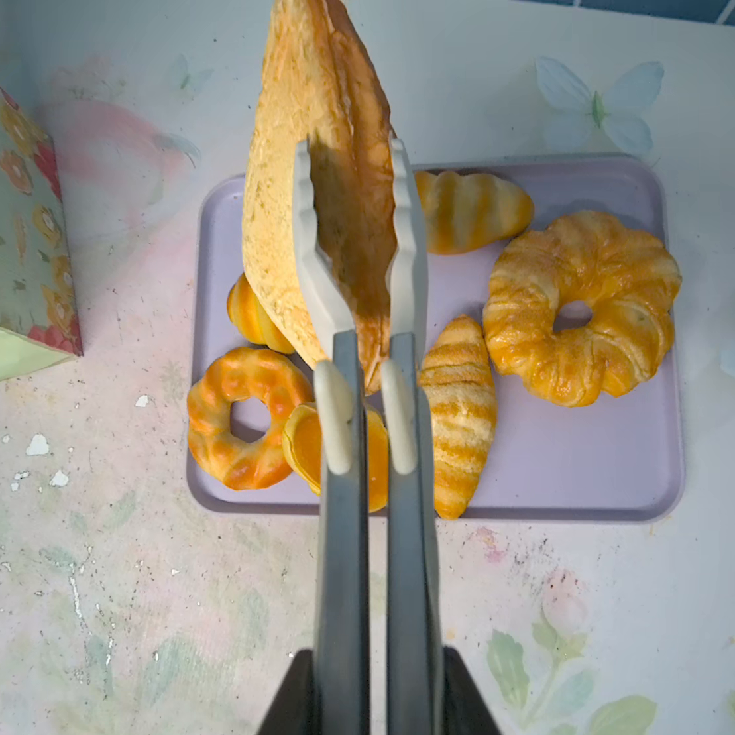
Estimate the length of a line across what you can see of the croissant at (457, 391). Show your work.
True span ≈ 12.1 cm
Endpoints: (448, 324), (471, 497)
Apparent span = √((471 − 448)² + (497 − 324)²) = 175 px
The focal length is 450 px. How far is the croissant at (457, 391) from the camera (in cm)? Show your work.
Distance = focal length × true span / apparent span = 450 × 12.1 / 175 = 31.1 cm
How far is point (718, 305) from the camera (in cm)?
35.2
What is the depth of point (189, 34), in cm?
42.4
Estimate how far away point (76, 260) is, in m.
0.408
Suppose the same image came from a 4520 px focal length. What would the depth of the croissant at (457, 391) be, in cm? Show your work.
Distance = focal length × true span / apparent span = 4520 × 12.1 / 175 = 312.5 cm
